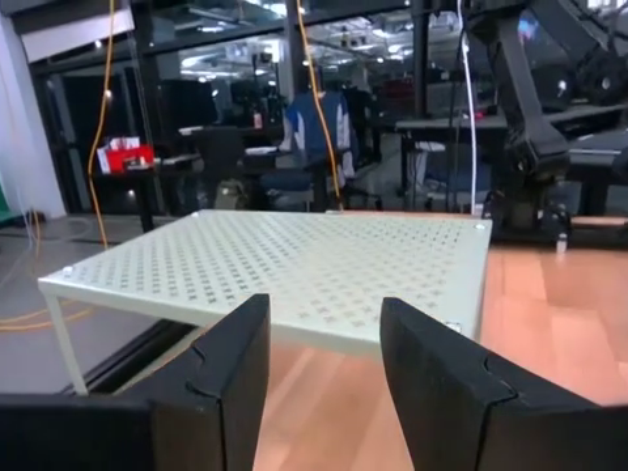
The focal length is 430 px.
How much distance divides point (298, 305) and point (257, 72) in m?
3.01

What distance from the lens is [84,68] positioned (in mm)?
3071

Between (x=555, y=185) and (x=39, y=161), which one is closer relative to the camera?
(x=555, y=185)

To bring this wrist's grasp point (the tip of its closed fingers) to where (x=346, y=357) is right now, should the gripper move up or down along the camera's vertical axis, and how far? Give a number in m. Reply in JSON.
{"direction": "down", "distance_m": 0.096}

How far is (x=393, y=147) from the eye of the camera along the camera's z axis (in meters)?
2.93

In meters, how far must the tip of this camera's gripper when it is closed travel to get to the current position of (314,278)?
0.17

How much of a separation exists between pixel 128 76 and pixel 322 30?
139.7cm

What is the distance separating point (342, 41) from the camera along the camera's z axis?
9.082 feet

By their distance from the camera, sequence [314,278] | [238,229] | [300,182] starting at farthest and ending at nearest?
1. [300,182]
2. [238,229]
3. [314,278]

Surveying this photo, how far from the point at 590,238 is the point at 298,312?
1.752 ft

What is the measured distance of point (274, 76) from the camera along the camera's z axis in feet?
9.69

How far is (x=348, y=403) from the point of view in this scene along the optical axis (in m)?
0.35

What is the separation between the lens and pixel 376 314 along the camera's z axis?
22.9cm

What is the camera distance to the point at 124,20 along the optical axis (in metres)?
2.77

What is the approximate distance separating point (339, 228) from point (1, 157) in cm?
388.6

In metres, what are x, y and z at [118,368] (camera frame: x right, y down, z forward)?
(-0.192, 0.130, 0.398)

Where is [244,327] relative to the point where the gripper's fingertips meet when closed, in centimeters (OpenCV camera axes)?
(-1.6, -0.2, -2.6)

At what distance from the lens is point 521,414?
5.6 centimetres

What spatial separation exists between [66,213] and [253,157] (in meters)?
2.44

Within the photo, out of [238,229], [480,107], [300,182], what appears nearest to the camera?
[238,229]

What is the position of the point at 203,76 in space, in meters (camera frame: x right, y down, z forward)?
(-0.816, -1.167, 3.062)

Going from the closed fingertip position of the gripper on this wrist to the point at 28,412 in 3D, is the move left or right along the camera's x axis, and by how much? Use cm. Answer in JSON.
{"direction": "left", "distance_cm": 2.6}

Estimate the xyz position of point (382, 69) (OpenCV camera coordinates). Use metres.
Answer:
(0.435, -1.064, 2.768)

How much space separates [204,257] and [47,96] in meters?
3.76

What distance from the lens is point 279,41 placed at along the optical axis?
2863 mm

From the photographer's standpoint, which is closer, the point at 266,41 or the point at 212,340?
the point at 212,340

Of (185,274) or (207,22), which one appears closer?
(185,274)
